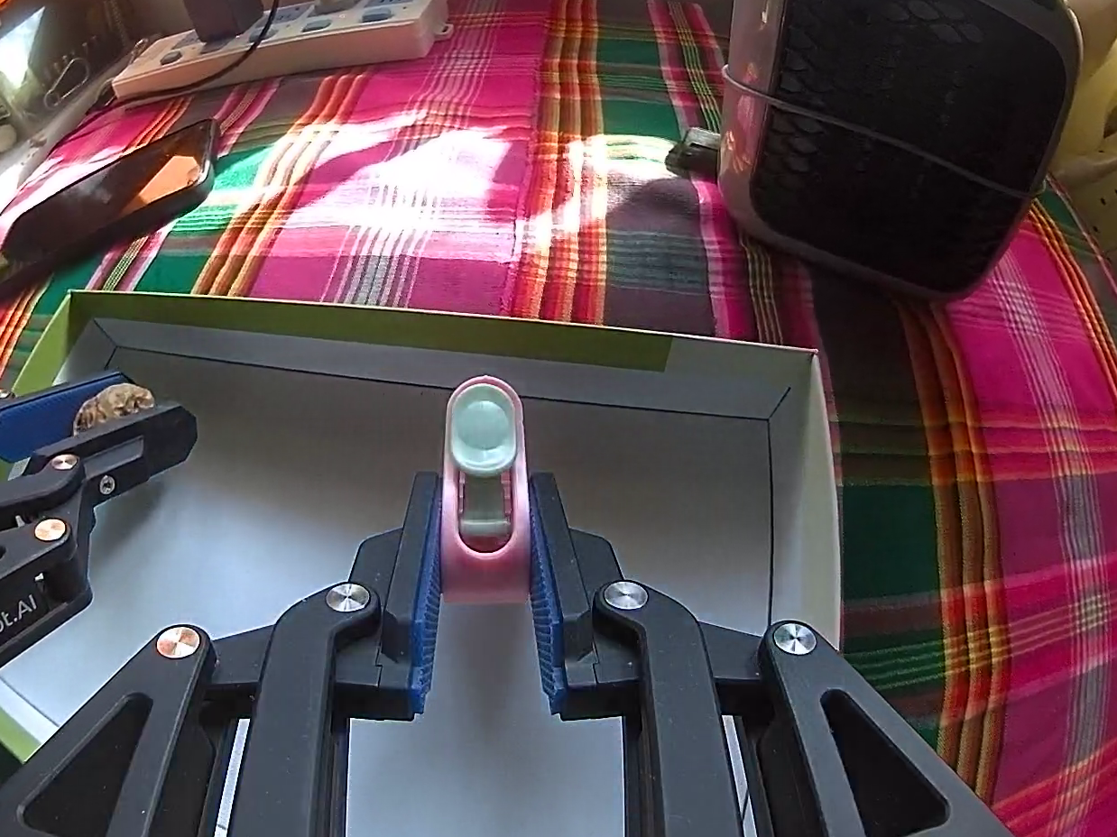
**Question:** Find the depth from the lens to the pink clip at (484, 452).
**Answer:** 11.4 cm

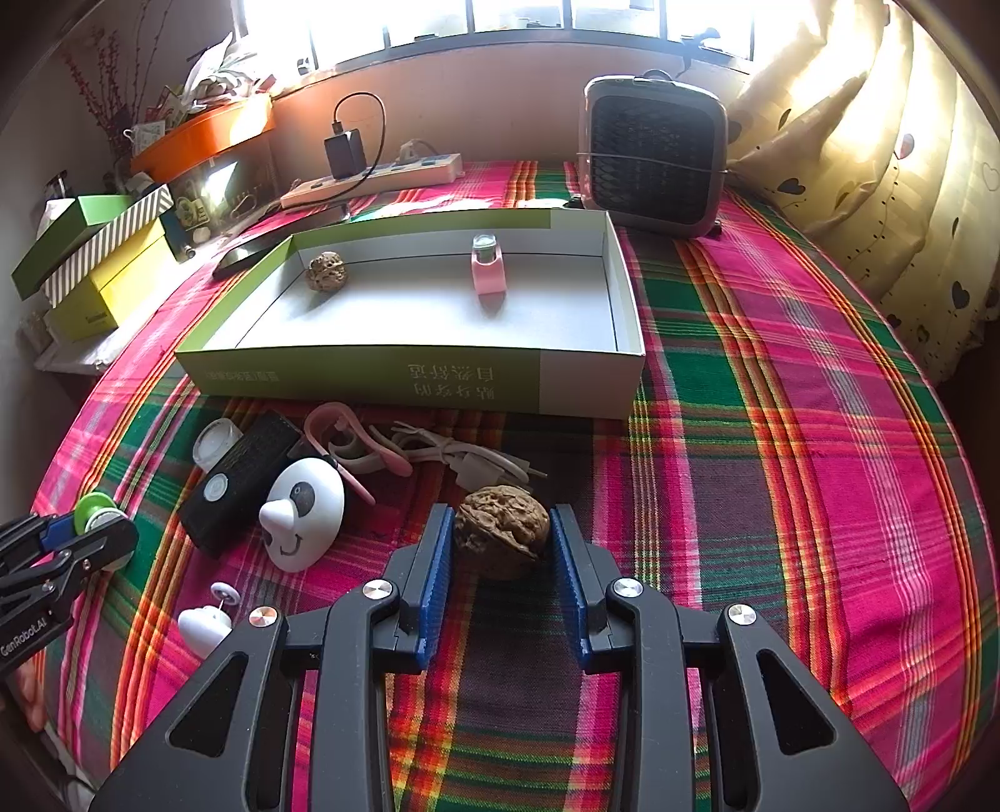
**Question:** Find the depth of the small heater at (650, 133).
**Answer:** 20.8 cm

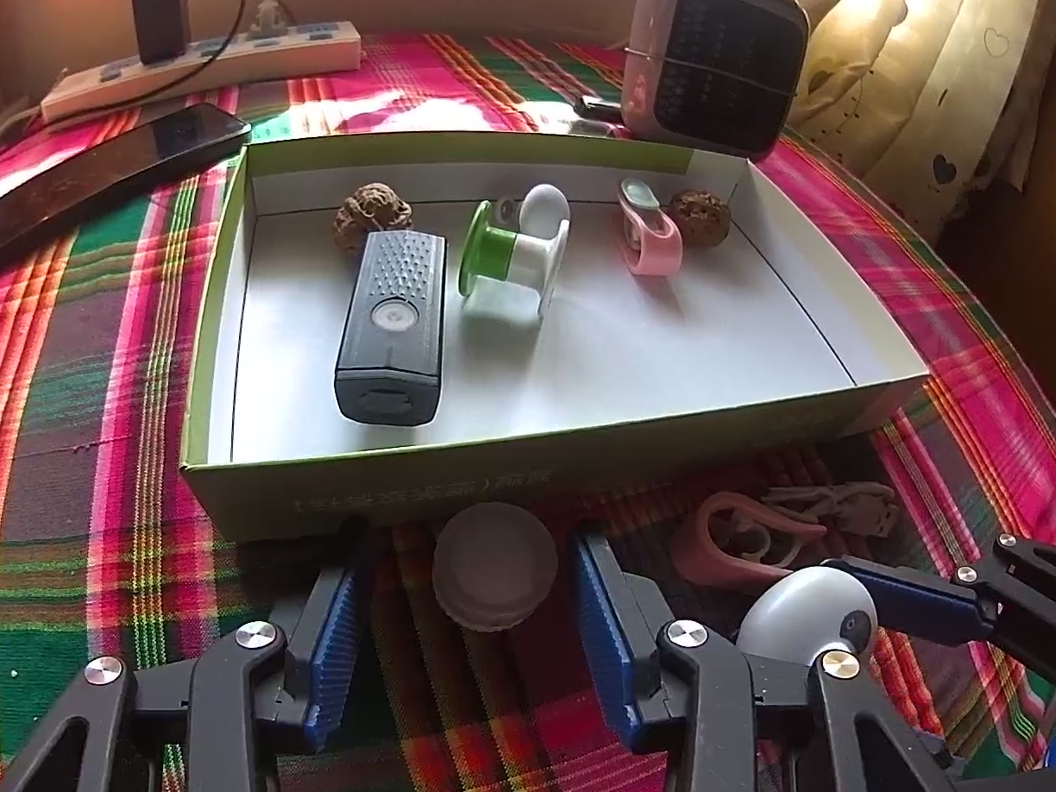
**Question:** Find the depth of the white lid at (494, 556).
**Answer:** 11.2 cm

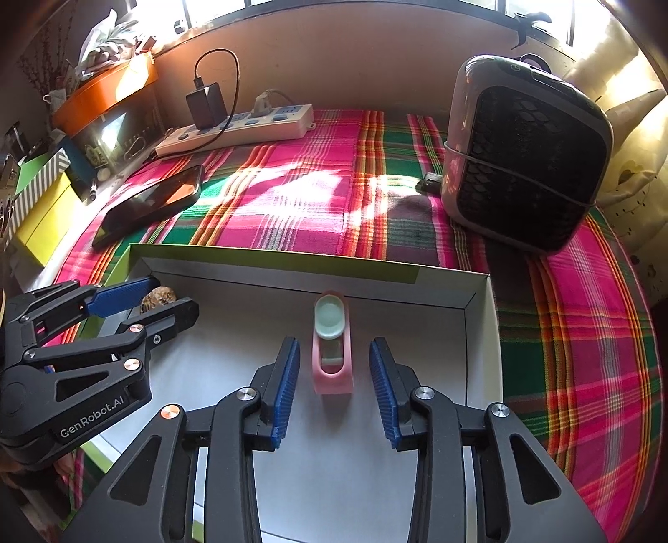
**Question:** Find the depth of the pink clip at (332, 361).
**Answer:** 11.2 cm

